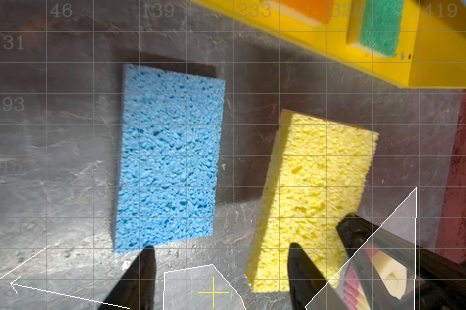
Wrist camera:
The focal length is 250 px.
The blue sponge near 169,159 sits 4 in from the gripper's fingertips.
